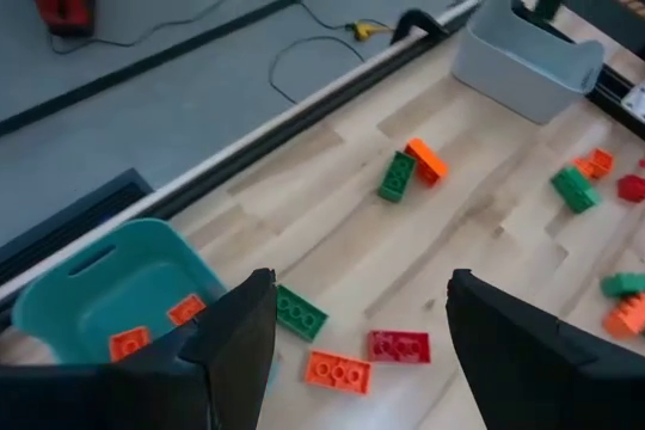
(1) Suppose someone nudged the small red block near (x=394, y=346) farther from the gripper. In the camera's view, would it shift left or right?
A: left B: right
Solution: B
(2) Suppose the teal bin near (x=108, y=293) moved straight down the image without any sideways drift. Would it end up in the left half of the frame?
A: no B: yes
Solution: B
